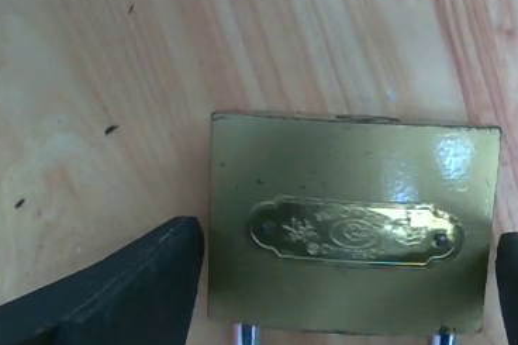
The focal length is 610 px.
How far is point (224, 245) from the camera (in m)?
0.142
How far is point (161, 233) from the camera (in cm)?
13.4
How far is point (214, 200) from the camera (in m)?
0.141
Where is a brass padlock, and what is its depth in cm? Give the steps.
Pixel: (351, 231)
Opposite edges: (208, 302), (481, 310)
Size in pixels = √((481 - 208)² + (310 - 302)²) = 273 px
True size ≈ 6.5 cm
Distance from the camera = focal length · true size / size in pixels = 610 · 6.5 / 273 = 14.5 cm
